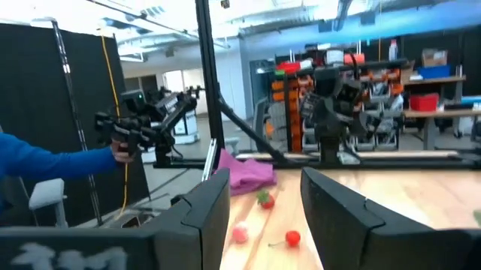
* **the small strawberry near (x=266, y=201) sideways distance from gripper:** 43 millimeters to the right
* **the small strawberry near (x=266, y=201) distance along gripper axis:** 358 millimeters
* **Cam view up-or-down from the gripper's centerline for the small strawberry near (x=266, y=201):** down
